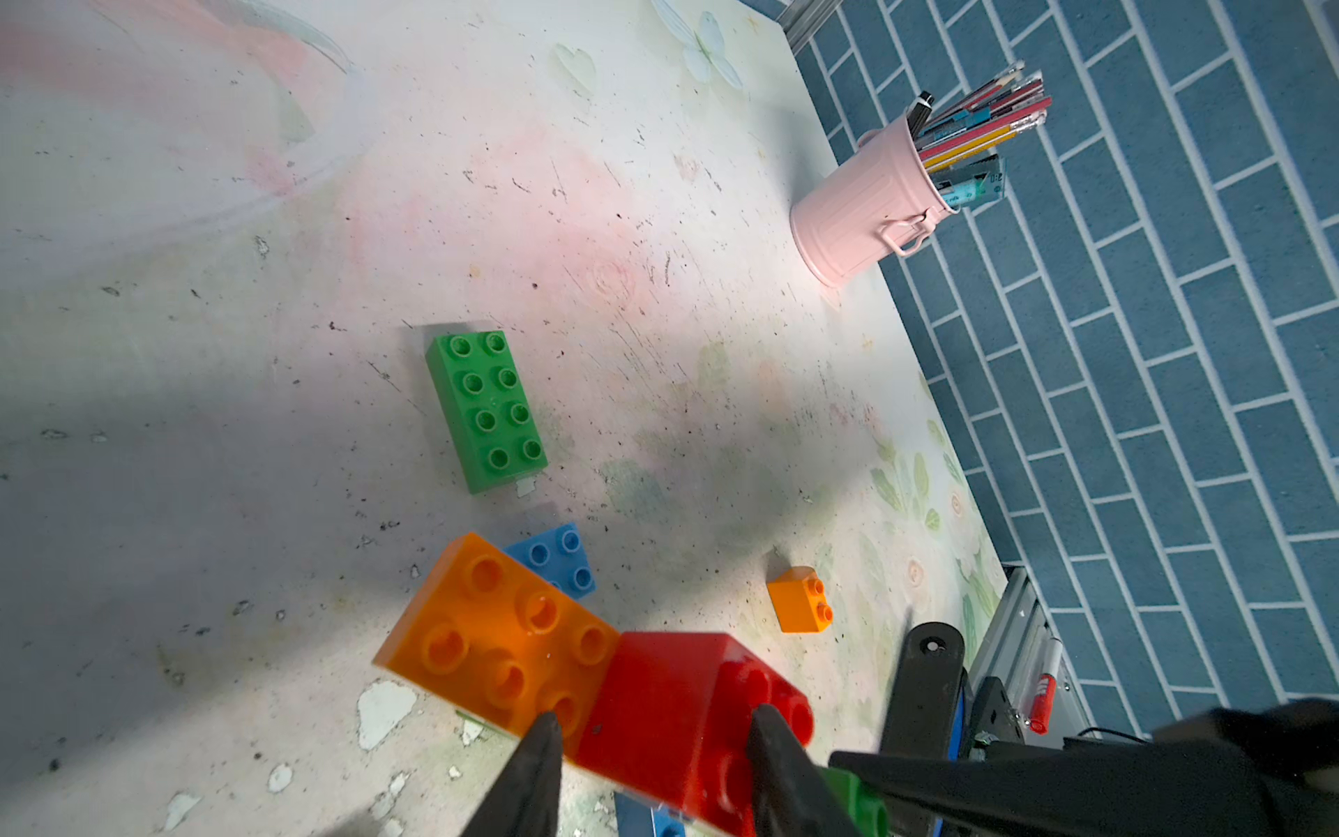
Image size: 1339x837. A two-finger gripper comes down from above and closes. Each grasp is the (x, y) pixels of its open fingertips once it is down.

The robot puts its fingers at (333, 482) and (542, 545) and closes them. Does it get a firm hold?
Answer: No

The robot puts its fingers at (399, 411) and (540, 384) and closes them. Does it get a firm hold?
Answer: Yes

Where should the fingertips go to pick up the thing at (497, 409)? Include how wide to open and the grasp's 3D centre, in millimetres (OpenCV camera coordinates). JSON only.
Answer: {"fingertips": [[423, 428], [534, 403]], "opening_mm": 53, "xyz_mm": [-79, -15, 216]}

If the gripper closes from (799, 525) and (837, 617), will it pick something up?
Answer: No

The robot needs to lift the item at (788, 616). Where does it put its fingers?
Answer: [[789, 550], [801, 648]]

